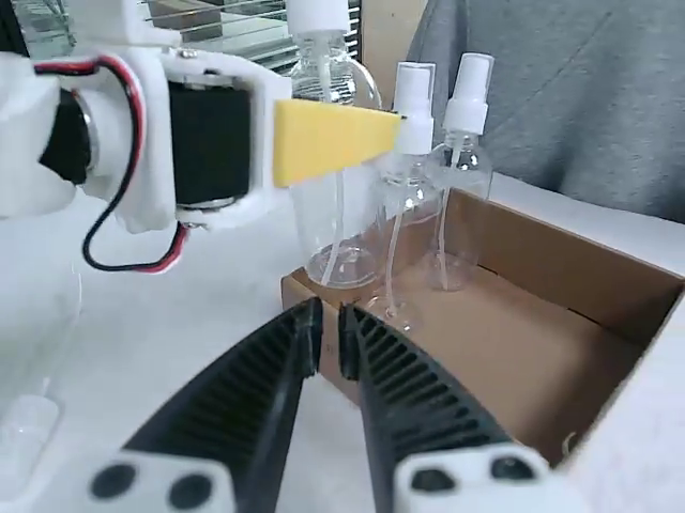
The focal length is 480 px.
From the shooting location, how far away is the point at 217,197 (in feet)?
0.47

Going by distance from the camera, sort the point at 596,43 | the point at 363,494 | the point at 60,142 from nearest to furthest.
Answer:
the point at 60,142
the point at 363,494
the point at 596,43

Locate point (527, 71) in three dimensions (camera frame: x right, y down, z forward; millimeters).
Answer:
(155, -166, 432)

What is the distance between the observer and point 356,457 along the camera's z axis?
245mm

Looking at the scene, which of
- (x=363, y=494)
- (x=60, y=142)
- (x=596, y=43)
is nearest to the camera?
(x=60, y=142)

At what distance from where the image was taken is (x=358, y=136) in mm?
171

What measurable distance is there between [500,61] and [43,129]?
414mm

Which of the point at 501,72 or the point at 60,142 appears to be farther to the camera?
the point at 501,72

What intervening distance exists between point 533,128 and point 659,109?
0.340ft

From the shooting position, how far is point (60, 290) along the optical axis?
1.122 feet

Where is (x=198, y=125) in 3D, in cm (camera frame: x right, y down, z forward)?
(-4.2, -3.6, 13.2)

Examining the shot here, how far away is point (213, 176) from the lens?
0.457ft

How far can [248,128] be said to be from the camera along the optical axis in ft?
0.46

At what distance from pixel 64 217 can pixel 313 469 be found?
0.33 metres

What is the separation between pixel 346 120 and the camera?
16.3cm

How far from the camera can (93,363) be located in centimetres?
28.7

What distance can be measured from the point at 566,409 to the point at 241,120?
0.23 metres

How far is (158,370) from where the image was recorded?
11.27 inches

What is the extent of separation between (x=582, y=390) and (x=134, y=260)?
327 millimetres

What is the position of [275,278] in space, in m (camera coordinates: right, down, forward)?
(-0.059, 0.017, 0.368)

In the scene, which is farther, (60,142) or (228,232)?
(228,232)

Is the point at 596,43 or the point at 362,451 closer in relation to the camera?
the point at 362,451

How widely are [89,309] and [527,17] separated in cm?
41.3
